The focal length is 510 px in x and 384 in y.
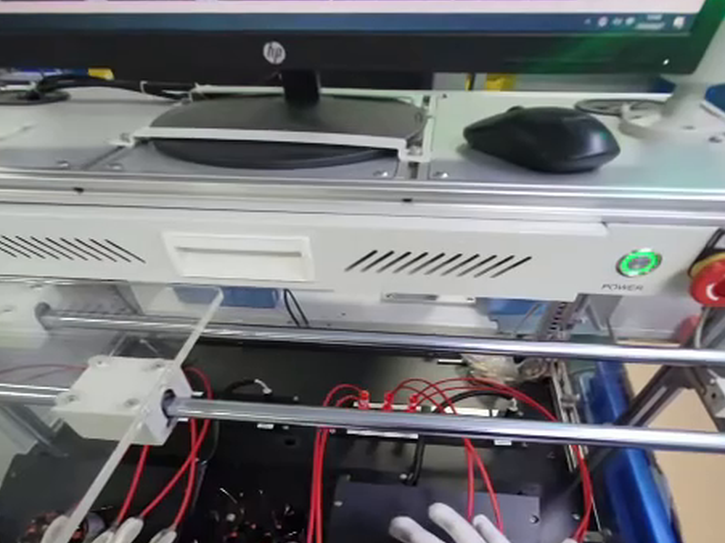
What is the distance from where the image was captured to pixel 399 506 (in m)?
0.371

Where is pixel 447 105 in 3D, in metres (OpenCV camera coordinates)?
(0.072, -0.174, 0.519)

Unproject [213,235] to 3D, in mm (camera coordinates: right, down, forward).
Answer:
(-91, -26, 333)

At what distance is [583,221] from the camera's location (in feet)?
1.054

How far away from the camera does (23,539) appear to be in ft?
1.141

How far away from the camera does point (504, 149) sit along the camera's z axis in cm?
37.2

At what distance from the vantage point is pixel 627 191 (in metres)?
0.326

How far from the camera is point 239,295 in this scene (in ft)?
3.123

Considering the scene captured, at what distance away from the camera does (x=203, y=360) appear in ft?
2.417

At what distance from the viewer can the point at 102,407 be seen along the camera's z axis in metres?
0.249

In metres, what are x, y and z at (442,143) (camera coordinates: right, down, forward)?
(0.055, -0.108, 0.409)

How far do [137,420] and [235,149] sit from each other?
0.245m

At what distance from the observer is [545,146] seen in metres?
0.345
